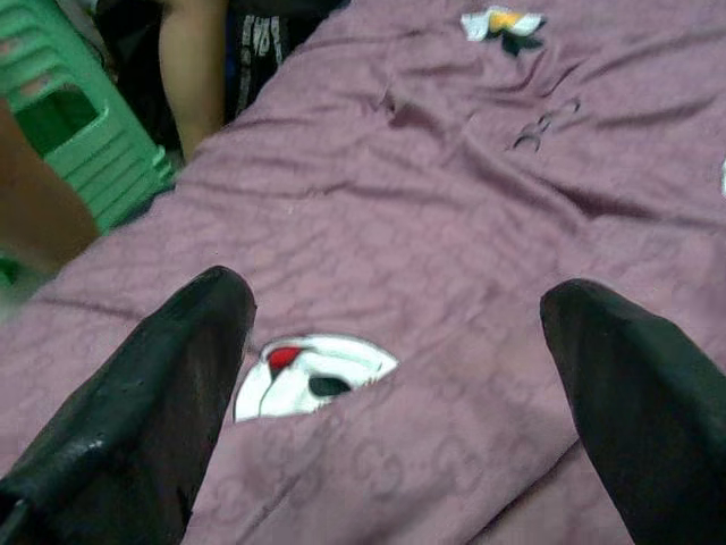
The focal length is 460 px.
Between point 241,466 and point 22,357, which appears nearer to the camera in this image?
point 241,466

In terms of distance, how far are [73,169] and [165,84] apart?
8.45 inches

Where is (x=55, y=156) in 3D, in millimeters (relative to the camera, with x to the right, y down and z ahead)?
(-509, -186, 763)

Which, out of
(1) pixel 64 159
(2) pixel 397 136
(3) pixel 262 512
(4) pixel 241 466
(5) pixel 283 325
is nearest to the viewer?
(3) pixel 262 512

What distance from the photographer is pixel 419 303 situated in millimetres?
246

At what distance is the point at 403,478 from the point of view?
5.12 inches

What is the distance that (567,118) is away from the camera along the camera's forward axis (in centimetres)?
35.1

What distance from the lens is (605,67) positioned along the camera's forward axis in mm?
393

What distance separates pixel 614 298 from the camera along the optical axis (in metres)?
0.09

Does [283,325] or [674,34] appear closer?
[283,325]

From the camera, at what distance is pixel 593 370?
0.274 ft

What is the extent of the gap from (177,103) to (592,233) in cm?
78.4

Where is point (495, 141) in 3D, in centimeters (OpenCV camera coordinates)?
(9.8, -9.5, 34.7)

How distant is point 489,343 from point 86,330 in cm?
22.5

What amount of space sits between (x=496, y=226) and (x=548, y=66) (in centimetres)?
22.4

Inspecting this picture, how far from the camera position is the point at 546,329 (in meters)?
0.11

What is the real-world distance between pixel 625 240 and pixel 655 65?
0.826 feet

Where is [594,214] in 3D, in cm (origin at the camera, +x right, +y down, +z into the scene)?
(13.4, -3.2, 27.0)

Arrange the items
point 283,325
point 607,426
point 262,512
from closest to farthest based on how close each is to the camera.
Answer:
point 607,426
point 262,512
point 283,325

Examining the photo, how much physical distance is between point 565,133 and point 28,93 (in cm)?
79.9

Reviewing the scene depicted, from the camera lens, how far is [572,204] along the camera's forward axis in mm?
277

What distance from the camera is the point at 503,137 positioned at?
0.35 metres
